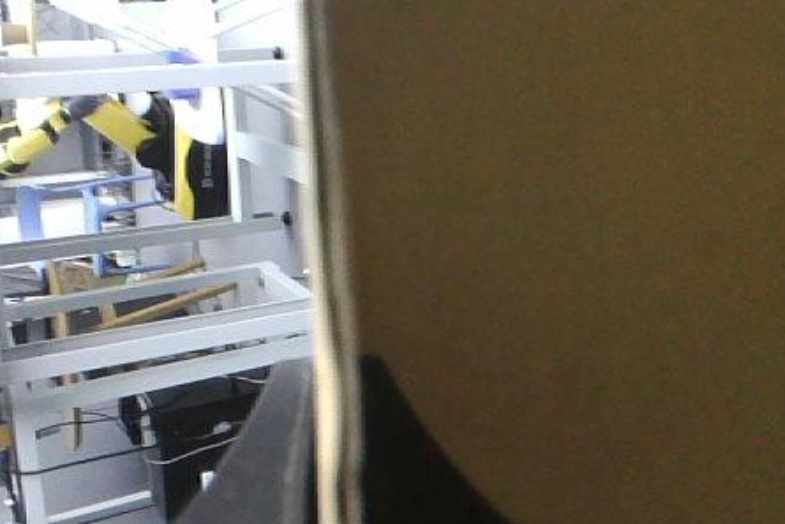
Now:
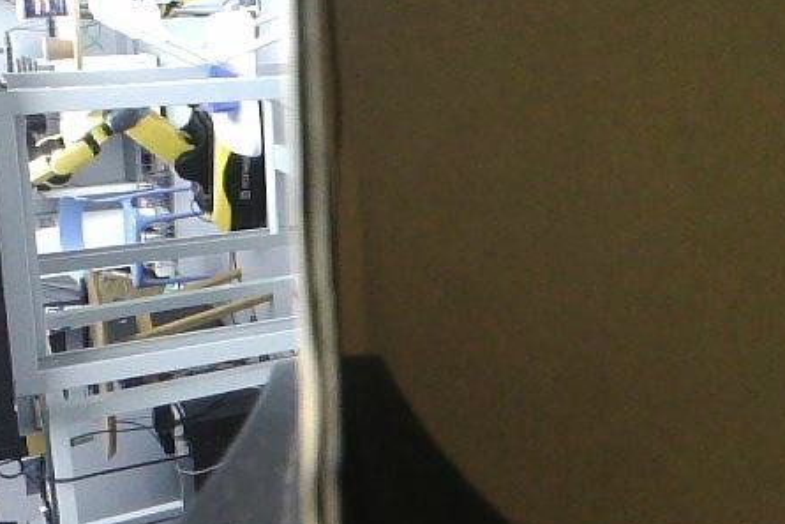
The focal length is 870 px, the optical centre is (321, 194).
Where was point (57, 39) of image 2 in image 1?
[11, 24]
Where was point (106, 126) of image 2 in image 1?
[64, 113]
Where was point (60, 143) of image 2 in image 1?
[16, 131]
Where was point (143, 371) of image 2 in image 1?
[108, 362]
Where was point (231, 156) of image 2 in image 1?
[193, 143]
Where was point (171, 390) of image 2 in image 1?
[137, 381]
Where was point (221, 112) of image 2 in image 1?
[181, 98]
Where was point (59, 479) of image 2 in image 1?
[25, 471]
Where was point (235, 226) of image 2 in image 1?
[198, 215]
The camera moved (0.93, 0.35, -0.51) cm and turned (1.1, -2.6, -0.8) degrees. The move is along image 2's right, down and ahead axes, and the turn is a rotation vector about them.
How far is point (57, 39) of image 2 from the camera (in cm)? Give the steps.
Match in image 1: (11, 24)
Lens distortion: small
With the camera's turn undone = (11, 24) rotated by (-1.1, 2.6, 0.8) degrees = (58, 40)
Disparity in x = 58 - 57 = 1 px, too small to triangulate
Depth by eye ≈ 351.0 cm
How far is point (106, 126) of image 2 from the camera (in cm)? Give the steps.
Match in image 1: (64, 113)
Lens distortion: small
With the camera's turn undone = (64, 113) rotated by (-1.1, 2.6, 0.8) degrees = (108, 127)
Disparity in x = 108 - 106 = 2 px, too small to triangulate
Depth by eye ≈ 351.8 cm
